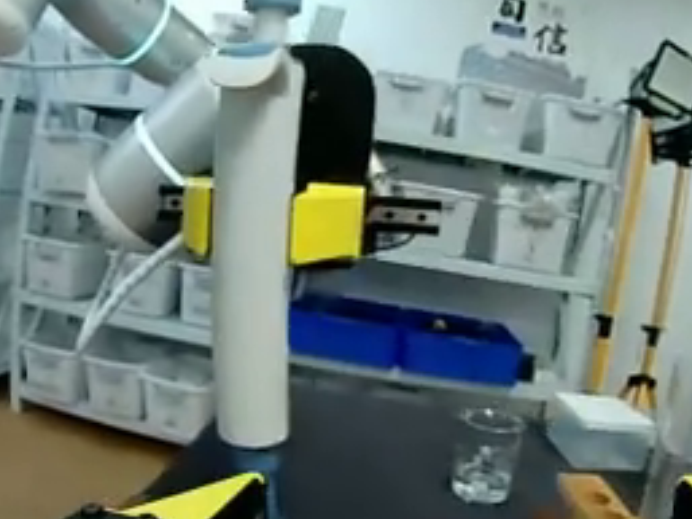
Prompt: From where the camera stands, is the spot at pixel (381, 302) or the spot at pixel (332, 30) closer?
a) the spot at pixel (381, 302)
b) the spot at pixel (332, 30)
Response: b

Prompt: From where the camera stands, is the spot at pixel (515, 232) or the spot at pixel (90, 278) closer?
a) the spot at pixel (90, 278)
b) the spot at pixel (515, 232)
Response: b

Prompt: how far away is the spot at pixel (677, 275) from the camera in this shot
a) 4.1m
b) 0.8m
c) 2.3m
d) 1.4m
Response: c

